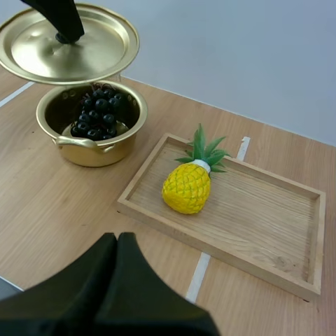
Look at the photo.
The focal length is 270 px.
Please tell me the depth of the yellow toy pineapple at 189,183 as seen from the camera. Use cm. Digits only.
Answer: 34.3
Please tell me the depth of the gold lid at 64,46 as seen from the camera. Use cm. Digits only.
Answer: 31.8
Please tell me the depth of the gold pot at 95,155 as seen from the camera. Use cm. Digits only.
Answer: 39.0
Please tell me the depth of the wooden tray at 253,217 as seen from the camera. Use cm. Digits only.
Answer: 39.0
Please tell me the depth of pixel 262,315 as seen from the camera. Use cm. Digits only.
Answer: 31.3
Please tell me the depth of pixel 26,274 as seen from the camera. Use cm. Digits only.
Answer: 30.7
